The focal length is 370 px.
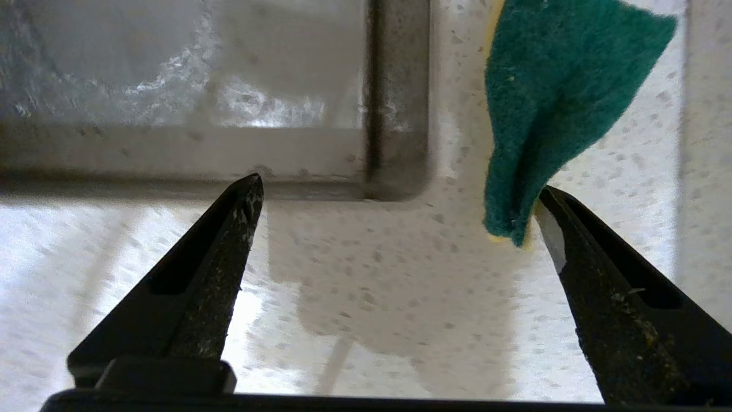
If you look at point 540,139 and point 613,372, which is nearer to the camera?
point 613,372

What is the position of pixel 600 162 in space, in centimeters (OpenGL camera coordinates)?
(9.0, 1.7, -14.3)

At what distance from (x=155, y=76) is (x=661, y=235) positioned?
0.206 meters

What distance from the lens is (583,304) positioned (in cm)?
9.0

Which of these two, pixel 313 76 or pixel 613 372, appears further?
pixel 313 76

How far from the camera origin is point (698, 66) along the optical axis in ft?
0.448

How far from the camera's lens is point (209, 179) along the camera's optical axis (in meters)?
0.140

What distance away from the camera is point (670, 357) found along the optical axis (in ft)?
0.206

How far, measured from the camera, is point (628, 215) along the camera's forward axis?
0.473 ft

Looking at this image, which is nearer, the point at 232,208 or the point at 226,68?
the point at 232,208

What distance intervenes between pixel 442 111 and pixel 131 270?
13.1 centimetres

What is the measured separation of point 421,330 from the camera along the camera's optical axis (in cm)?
14.1

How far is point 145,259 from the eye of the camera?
13.6 centimetres

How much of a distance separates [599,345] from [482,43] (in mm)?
109

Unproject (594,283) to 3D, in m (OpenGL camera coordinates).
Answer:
(0.052, -0.018, -0.085)

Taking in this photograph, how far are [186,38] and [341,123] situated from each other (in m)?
0.065

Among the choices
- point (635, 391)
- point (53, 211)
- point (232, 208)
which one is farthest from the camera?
point (53, 211)

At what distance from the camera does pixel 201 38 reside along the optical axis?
0.449 ft

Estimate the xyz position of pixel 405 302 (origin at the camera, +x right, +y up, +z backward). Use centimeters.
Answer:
(1.4, -3.7, -14.0)

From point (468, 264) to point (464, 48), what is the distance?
0.268ft

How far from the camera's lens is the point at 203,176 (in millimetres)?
140

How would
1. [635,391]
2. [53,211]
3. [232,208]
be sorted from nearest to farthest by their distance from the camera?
[635,391] → [232,208] → [53,211]

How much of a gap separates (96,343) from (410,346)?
4.15 inches
